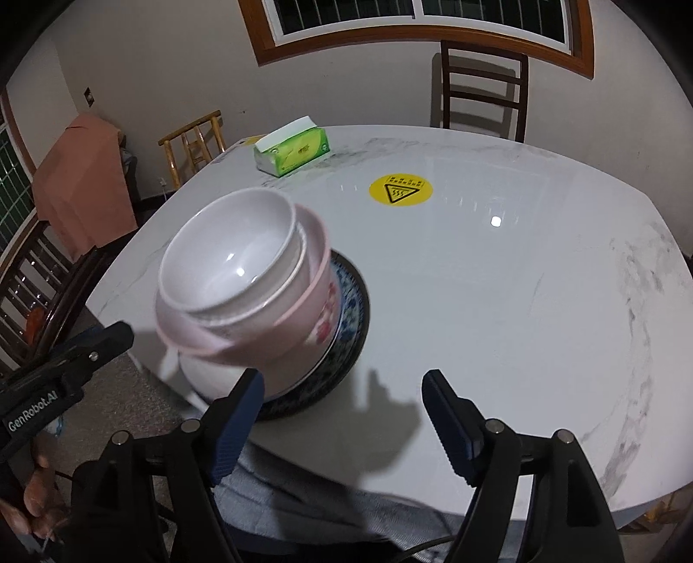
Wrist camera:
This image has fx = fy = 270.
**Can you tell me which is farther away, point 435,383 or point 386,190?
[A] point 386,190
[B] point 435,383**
A

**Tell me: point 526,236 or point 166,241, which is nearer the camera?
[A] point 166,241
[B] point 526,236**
B

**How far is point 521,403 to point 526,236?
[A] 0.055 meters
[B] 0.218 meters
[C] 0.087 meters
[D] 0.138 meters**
B

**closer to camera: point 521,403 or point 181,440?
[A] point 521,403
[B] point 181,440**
B

